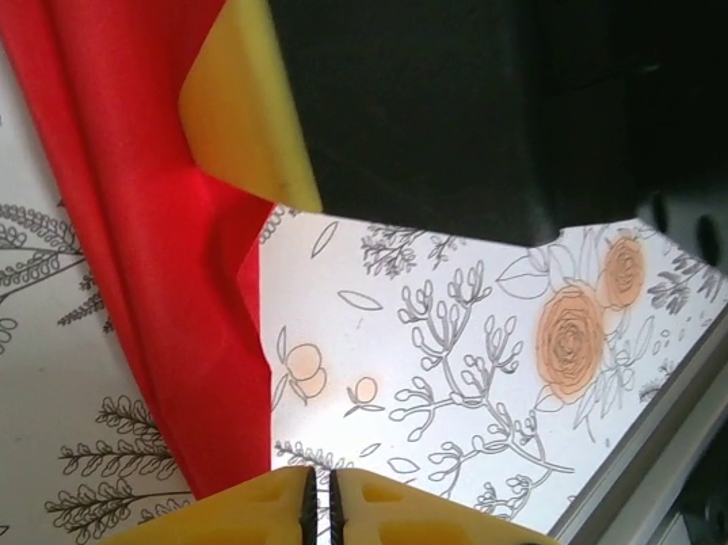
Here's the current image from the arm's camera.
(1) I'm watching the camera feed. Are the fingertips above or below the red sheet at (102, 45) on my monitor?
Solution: Below.
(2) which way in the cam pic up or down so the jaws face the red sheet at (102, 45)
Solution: up
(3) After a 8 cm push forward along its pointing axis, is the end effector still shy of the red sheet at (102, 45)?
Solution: No.
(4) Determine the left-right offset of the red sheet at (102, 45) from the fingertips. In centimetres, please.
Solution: left 4
